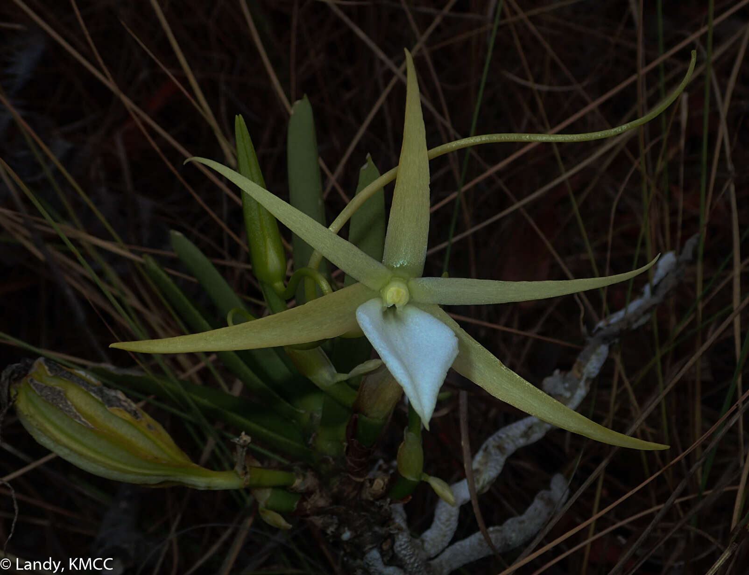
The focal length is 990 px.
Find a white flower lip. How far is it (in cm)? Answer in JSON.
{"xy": [410, 349], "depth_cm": 14.3}
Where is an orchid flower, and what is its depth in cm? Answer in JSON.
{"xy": [403, 302], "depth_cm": 14.9}
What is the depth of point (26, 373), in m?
0.173
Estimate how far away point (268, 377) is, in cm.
19.4
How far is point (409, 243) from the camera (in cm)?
15.2
